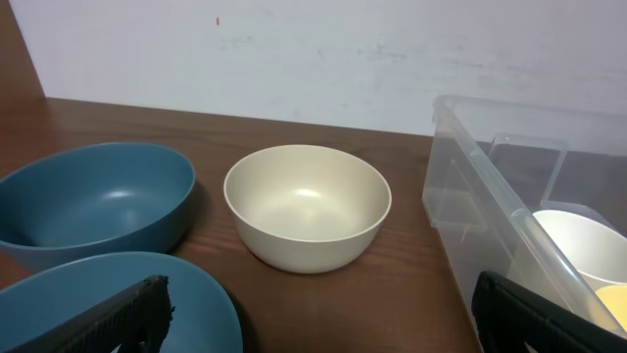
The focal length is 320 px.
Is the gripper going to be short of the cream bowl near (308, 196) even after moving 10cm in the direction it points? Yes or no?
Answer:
yes
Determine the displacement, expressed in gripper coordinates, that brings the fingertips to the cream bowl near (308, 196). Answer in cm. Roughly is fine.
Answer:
It's 1cm left, 12cm down and 27cm forward in the gripper's frame.
